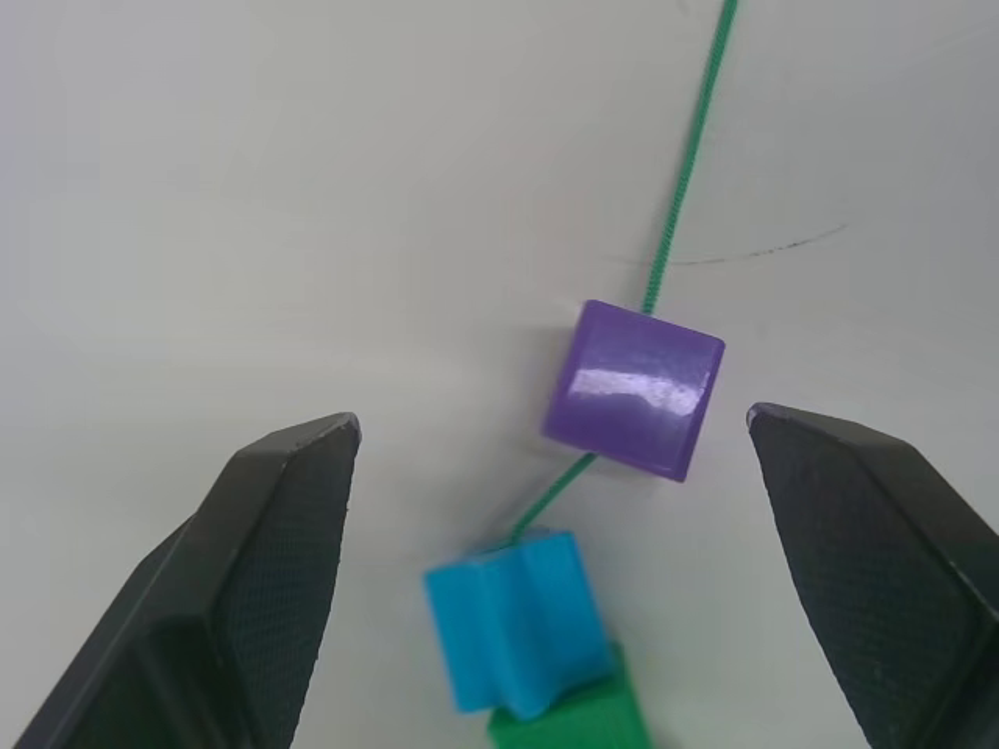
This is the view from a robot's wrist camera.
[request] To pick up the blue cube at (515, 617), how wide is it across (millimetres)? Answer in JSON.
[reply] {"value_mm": 34}
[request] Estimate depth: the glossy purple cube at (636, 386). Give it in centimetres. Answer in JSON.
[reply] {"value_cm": 12.0}
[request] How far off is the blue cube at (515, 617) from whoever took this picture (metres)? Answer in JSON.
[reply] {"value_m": 0.127}
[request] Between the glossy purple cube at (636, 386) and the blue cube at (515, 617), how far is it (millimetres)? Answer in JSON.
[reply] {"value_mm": 54}
